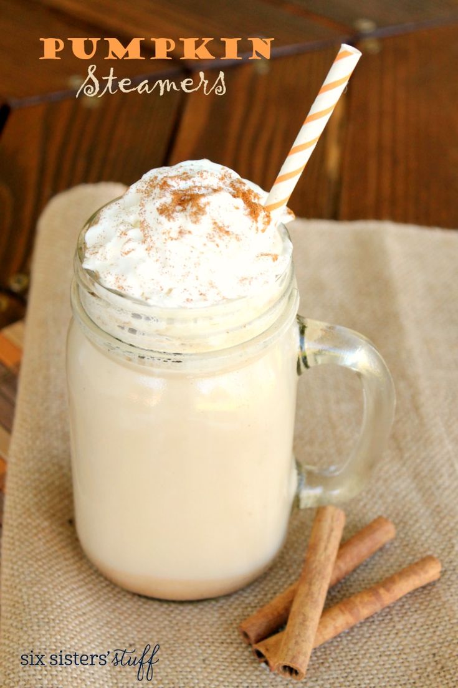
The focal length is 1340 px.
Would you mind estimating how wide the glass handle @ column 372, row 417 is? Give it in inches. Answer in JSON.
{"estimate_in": 1.5}

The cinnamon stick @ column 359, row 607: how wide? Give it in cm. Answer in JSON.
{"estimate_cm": 1.0}

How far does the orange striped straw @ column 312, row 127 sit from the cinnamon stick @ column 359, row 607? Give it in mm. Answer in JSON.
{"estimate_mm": 185}

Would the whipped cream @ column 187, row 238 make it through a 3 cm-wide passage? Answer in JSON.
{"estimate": false}

